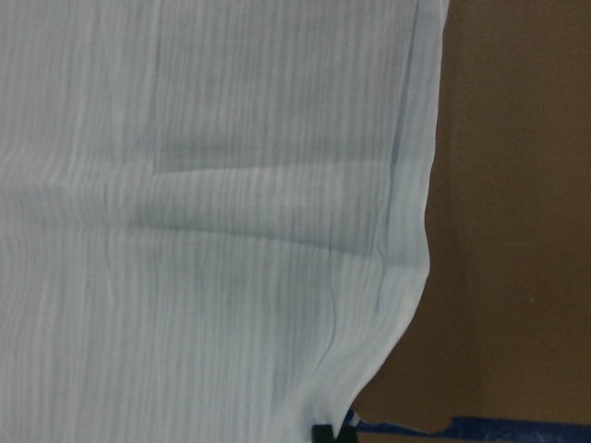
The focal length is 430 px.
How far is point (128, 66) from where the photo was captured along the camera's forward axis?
0.20m

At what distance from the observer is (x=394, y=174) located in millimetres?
185

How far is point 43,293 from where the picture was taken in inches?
8.07

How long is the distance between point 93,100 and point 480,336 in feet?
0.68

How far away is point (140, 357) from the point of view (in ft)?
0.65

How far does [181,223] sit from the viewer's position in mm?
197

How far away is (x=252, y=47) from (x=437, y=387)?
172 millimetres

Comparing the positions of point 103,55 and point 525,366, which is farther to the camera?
point 103,55

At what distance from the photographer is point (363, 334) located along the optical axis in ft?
0.60

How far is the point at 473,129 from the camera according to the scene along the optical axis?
185 millimetres

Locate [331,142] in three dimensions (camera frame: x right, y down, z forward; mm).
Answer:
(16, -35, 190)

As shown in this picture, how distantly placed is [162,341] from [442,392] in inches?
4.97

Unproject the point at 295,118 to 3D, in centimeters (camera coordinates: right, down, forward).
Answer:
(0.0, -4.6, 19.3)

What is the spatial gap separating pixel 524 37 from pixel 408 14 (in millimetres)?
51

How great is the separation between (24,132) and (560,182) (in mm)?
248

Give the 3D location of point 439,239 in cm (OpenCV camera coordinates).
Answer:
(6.1, 0.8, 18.4)

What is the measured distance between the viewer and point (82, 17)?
20.7 centimetres

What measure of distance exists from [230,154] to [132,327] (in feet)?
0.30

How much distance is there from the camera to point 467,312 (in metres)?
0.18

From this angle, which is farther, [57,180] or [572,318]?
[57,180]
